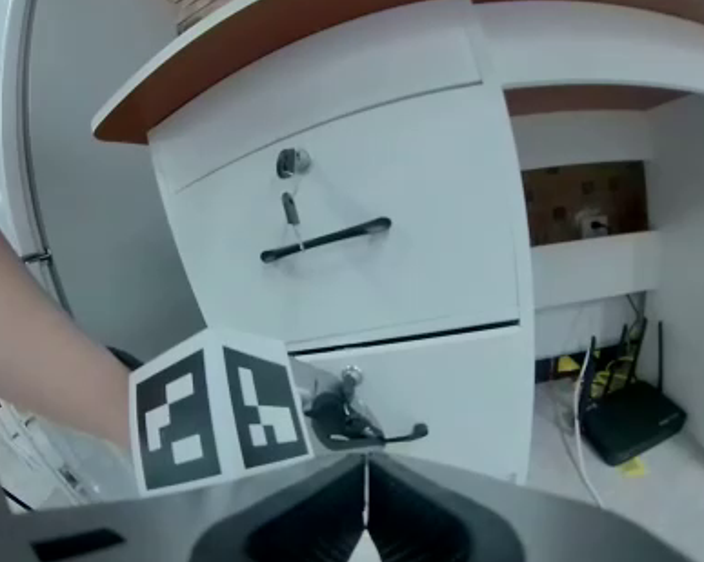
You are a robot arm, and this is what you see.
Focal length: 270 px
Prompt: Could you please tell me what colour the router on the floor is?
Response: The router is black.

Prompt: I want to know how far the black handle near (326, 239) is from the camera. [inches] No need to be exact.
Response: 8

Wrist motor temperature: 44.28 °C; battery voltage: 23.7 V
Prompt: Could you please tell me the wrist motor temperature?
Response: 44.28 °C

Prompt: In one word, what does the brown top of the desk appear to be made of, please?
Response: Wood

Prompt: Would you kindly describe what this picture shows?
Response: A gripper is in front of a white desk with drawers, with an arm and a black-and-white marker cube at the left and a router on the floor at the right.

Prompt: Measure how far the black handle near (326, 239) and the spot at pixel (372, 335) are from each other. [inches] No need to be exact.
Response: 4

Prompt: Out of the spot at pixel (372, 335) and the spot at pixel (604, 419), which one is the farther away?
Response: spot at pixel (604, 419)

